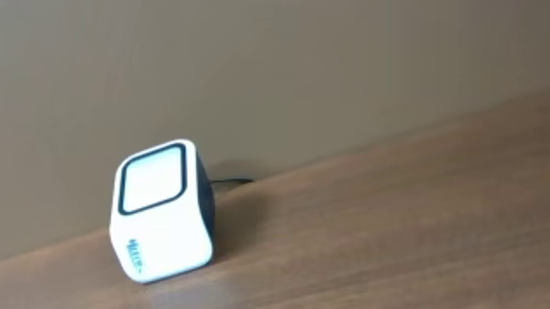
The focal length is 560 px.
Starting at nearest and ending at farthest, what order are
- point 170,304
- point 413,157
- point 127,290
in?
point 170,304 < point 127,290 < point 413,157

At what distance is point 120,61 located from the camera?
1.961 feet

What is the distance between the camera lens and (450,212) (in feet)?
1.507

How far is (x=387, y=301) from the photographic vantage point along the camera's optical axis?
0.388 meters

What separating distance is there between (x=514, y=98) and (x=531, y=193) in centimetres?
19.1

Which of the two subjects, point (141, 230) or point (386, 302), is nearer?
point (386, 302)

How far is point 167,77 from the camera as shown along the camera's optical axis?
604 millimetres

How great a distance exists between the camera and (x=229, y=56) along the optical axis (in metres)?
0.593

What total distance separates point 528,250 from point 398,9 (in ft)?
0.927

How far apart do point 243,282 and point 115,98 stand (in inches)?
10.54

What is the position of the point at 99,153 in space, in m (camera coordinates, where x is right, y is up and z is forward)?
(-0.202, 0.000, 0.642)

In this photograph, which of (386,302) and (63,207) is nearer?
(386,302)

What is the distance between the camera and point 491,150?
1.728 feet

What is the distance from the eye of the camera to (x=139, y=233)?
0.502 m

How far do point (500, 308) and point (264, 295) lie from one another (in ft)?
0.581

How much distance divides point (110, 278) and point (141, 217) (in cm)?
9.6

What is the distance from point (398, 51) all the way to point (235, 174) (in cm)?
22.3

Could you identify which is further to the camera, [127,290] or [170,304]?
[127,290]

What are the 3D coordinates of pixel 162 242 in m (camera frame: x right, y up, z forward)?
(-0.102, -0.080, 0.503)

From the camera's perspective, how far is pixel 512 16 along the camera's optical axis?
0.571 meters

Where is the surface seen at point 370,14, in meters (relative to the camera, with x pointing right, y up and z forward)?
(0.094, 0.138, 0.573)

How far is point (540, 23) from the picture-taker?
0.574m

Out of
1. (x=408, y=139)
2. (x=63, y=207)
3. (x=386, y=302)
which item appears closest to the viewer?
(x=386, y=302)
